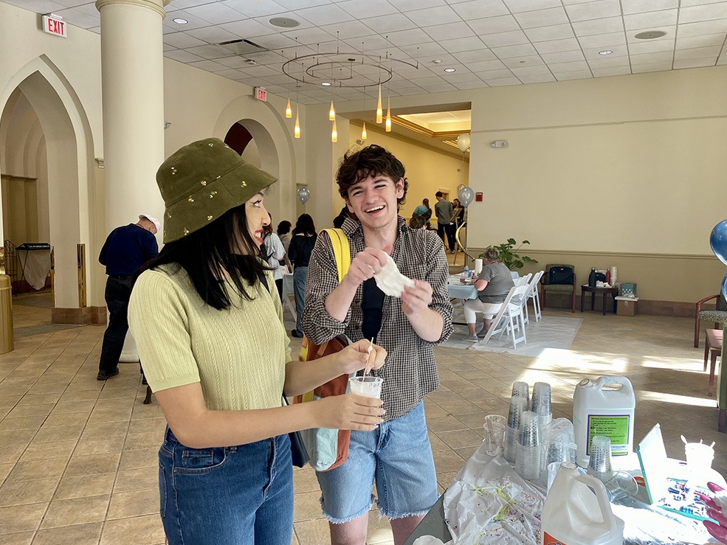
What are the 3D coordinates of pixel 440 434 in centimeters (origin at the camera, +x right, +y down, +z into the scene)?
(54, 113, 375)

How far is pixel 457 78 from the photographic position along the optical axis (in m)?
9.39

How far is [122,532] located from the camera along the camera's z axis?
8.37 feet

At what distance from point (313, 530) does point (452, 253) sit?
1349 cm

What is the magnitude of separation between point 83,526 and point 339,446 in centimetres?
192

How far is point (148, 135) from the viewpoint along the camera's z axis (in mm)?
5638

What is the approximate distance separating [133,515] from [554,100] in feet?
30.5

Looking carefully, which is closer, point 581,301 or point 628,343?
point 628,343

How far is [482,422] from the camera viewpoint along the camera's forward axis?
13.2 feet

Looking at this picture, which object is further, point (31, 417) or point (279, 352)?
point (31, 417)

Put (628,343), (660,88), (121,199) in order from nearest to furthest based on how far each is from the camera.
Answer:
(121,199)
(628,343)
(660,88)

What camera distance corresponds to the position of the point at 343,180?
163 centimetres

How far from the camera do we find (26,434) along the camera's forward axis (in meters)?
3.71

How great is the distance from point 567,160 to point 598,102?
1.08 m

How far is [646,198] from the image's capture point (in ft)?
29.9

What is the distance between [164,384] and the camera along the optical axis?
1003 mm

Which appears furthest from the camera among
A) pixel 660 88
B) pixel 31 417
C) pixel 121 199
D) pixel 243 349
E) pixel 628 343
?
pixel 660 88

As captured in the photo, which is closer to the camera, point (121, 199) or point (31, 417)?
point (31, 417)

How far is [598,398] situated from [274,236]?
5.39 meters

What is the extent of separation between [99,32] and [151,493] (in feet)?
22.5

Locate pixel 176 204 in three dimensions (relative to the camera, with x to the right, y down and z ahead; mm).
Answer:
(-383, -139, 1102)

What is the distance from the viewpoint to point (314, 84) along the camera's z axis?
992cm

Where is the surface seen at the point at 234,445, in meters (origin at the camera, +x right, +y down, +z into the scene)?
(-0.26, 0.36, 1.11)
